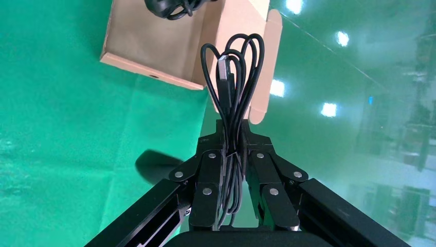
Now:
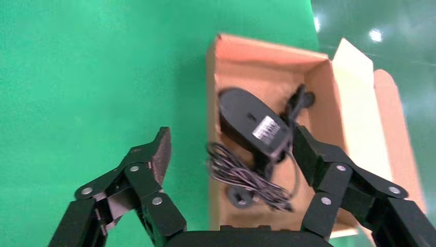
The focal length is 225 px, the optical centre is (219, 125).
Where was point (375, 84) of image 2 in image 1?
[267, 19]
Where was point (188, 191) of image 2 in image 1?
[91, 15]
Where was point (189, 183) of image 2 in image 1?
[93, 10]
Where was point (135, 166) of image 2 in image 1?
on the gripper
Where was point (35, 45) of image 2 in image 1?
out of view
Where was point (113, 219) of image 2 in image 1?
on the gripper
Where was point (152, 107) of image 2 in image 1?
out of view
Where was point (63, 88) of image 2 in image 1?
out of view
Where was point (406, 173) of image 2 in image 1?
[265, 87]
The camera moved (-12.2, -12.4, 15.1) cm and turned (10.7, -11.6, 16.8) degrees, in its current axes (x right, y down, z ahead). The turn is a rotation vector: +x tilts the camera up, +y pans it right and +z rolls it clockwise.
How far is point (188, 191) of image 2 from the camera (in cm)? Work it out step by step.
Same point in image 1: (91, 15)
Lens distortion: small
Corrected for the turn = (91, 15) rotated by (-10.7, 11.6, -16.8) degrees = (134, 99)
Shift in y = 99 − 191 = -92 px
Pixels from centre = 99 − 125 = -26 px
Depth = (focal length × move down − pixels from centre × move ahead) ÷ shift = (225 × (-12.4) − (-26) × 15.1) ÷ (-92) = (-2790 − (-392.6)) ÷ (-92) = -2397.4 ÷ (-92) = 26.1 cm
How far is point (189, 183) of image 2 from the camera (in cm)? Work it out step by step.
Same point in image 1: (93, 10)
Lens distortion: small
Corrected for the turn = (93, 10) rotated by (-10.7, 11.6, -16.8) degrees = (135, 95)
Shift in y = 95 − 183 = -88 px
Pixels from centre = 95 − 125 = -30 px
Depth = (focal length × move down − pixels from centre × move ahead) ÷ shift = (225 × (-12.4) − (-30) × 15.1) ÷ (-88) = (-2790 − (-453)) ÷ (-88) = -2337 ÷ (-88) = 26.6 cm
